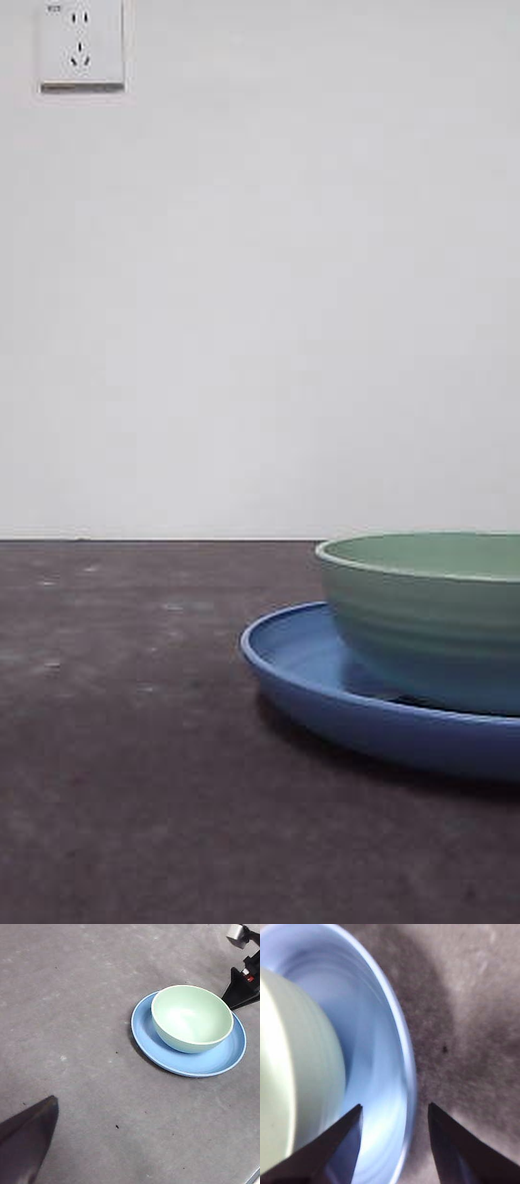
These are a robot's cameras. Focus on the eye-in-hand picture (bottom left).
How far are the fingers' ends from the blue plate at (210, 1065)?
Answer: 347 millimeters
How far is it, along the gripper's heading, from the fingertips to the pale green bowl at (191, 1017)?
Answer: 403 millimeters
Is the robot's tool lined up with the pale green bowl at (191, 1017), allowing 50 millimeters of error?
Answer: no
